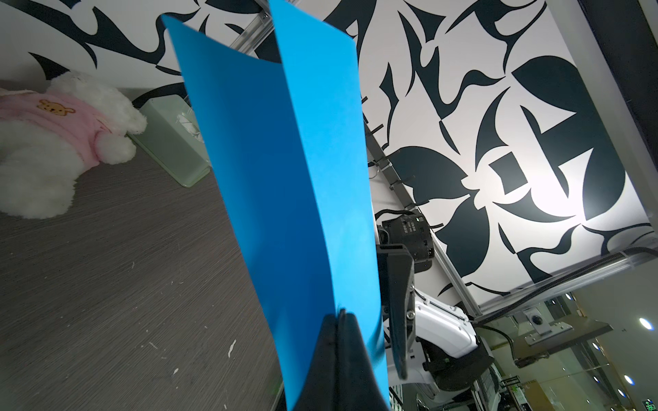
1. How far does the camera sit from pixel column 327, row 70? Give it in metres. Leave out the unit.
0.075
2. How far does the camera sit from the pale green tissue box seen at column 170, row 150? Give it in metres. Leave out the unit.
0.560
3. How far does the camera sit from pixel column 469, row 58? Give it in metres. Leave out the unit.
0.581
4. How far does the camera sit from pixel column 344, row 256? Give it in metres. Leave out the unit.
0.094
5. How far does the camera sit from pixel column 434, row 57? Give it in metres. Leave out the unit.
0.596
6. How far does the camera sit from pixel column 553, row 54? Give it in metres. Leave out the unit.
0.544
